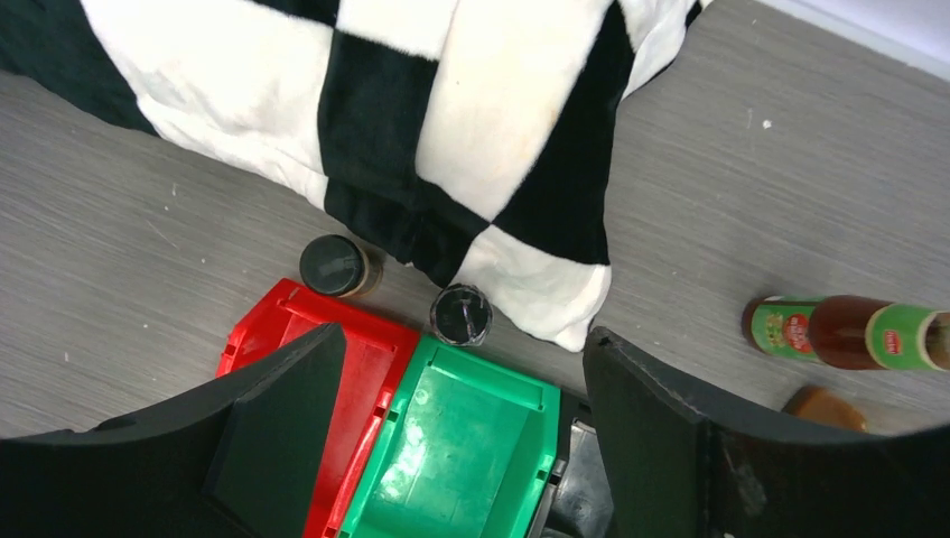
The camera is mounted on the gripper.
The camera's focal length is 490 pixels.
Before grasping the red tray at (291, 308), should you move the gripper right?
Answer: no
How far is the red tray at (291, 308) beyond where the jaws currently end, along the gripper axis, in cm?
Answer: 13.7 centimeters
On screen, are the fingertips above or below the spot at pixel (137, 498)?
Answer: above
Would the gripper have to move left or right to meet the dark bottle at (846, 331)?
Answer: right
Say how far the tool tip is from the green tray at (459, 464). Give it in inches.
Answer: 11.8 inches
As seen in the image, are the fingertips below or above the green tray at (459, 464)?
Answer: above
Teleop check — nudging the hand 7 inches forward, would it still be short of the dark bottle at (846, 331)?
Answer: no
